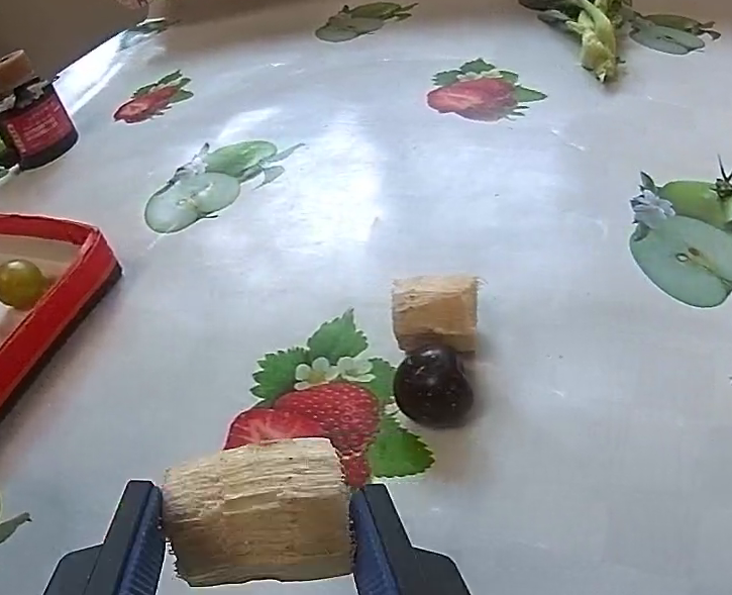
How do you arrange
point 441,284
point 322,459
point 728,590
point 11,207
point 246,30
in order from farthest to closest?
point 246,30 → point 11,207 → point 441,284 → point 728,590 → point 322,459

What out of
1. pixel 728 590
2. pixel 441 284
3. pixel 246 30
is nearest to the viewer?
pixel 728 590

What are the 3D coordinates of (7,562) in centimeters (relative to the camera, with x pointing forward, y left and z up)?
(19.1, 13.2, -10.0)

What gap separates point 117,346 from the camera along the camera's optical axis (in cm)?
26.7

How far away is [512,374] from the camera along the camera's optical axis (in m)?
0.223

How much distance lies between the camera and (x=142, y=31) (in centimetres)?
61.5

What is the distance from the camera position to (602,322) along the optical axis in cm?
23.2

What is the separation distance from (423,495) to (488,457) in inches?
1.00

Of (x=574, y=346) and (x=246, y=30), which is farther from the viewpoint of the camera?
(x=246, y=30)

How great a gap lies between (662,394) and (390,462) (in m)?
0.102

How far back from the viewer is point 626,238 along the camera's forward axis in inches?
10.37

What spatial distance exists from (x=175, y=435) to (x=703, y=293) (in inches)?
8.77

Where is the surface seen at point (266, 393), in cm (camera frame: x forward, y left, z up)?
(23.5, 3.8, -3.7)

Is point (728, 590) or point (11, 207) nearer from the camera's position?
point (728, 590)

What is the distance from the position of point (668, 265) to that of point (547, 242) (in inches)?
2.21

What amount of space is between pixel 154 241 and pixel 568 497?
0.809 feet

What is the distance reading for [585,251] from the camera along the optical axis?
26.3 centimetres

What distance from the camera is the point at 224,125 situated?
409 mm

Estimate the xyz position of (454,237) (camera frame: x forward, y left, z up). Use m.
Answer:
(0.281, -0.041, 0.027)

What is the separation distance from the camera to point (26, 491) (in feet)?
0.704

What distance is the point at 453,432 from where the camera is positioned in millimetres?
209

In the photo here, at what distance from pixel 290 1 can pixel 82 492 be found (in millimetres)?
525

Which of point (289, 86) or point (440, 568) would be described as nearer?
point (440, 568)
